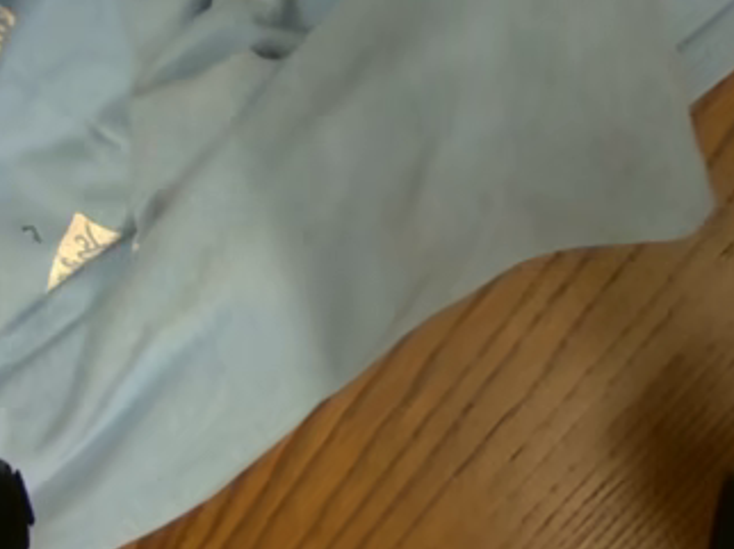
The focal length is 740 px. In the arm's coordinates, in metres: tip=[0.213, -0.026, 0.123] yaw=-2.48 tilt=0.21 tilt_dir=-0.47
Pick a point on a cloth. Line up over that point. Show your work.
Cloth: at (135, 99)
Where the gripper would land: (410, 242)
Error right in the image ~ -0.084 m
Error up in the image ~ 0.042 m
Image right, in the arm's axes = (cos(yaw), sin(yaw)) = (cos(-2.48), sin(-2.48)) = (-0.789, -0.614)
Image up, in the arm's axes = (-sin(yaw), cos(yaw)) = (0.614, -0.789)
Move = error right * image right + error up * image up = -0.084 * (-0.789, -0.614) + 0.042 * (0.614, -0.789) = (0.092, 0.018) m
New position = tip + move = (0.213, -0.026) + (0.092, 0.018) = (0.305, -0.008) m
Length of the move = sqrt(0.092**2 + 0.018**2) = 0.094 m
Lined up before the move (within 0.02 m)? 0.094 >= 0.02, so no
